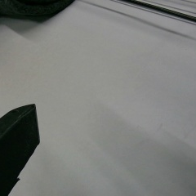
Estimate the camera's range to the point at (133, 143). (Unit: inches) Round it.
5 inches.

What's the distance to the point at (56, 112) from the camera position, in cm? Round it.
17 centimetres.

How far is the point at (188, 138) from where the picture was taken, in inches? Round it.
5 inches.

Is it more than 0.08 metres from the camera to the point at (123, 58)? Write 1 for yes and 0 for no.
1

